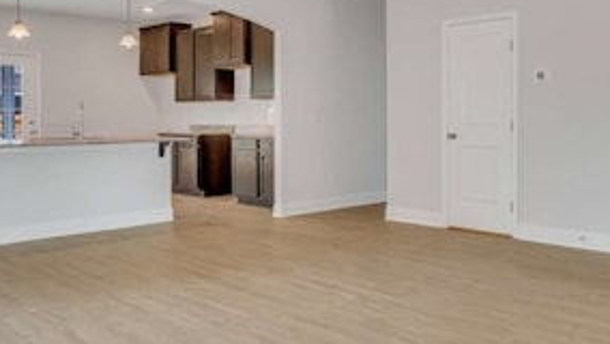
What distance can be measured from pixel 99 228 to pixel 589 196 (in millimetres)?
4719

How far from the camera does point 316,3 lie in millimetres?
7259

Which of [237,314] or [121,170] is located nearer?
[237,314]

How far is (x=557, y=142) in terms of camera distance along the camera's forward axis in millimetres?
5424

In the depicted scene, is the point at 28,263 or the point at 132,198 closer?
the point at 28,263

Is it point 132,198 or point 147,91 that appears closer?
point 132,198

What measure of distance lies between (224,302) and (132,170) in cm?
304

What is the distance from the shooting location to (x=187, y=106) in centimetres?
989

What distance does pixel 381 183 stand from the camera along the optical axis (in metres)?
8.26

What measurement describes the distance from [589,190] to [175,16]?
6.30m

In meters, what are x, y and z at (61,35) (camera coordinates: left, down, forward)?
(3.63, -2.06, 9.08)

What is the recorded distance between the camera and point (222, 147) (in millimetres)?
8735

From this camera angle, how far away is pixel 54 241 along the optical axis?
19.3 ft

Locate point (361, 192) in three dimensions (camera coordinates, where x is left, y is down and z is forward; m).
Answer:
(-0.75, 0.24, 8.00)

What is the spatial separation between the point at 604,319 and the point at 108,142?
4.76 m

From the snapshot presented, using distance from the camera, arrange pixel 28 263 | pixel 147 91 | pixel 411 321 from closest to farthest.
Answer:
pixel 411 321 → pixel 28 263 → pixel 147 91

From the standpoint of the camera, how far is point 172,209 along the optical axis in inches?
292

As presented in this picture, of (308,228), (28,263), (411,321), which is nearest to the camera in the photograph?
(411,321)

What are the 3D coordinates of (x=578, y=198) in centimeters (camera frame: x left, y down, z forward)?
(-241, 22, 534)

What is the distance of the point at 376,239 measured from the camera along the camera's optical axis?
5866 mm

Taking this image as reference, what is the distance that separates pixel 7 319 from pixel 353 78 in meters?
5.12

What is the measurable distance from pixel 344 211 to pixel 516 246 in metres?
2.42

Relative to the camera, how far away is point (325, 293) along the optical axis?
13.7 feet
